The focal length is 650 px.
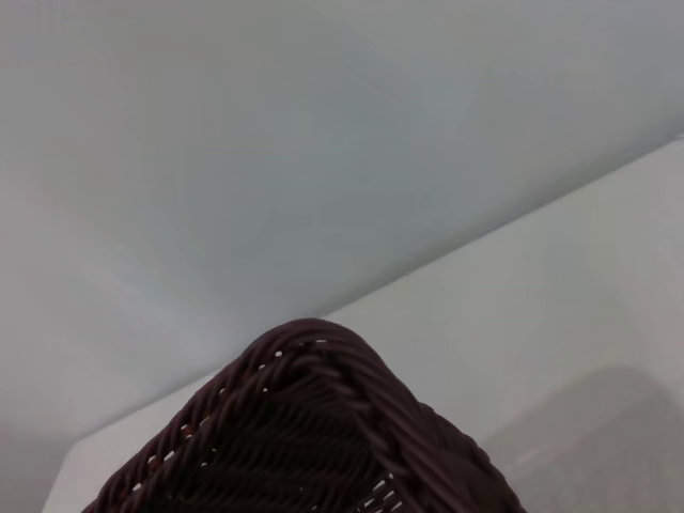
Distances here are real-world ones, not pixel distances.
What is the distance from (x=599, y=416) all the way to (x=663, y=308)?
0.065 m

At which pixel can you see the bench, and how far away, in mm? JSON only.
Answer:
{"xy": [557, 321], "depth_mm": 382}

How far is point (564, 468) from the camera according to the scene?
0.326m

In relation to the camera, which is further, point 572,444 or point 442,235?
point 442,235

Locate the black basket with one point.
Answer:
(321,437)

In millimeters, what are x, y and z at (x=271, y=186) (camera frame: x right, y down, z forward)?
(-55, -51, 459)

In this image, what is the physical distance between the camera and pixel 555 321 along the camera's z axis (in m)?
0.383

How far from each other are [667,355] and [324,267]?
0.924 ft

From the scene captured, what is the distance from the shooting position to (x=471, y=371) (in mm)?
410

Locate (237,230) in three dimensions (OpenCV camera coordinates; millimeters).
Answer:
(-86, -21, 497)

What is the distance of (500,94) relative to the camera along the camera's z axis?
39.2 centimetres

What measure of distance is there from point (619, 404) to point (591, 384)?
2.0 centimetres

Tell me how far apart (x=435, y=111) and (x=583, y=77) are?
0.087m

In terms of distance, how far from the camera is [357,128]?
1.362ft

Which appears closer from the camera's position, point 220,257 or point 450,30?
point 450,30

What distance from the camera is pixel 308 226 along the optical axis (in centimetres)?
49.2

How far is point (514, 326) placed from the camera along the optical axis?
15.92 inches

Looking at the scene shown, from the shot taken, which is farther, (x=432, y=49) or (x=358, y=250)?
(x=358, y=250)

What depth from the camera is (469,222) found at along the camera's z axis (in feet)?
1.589
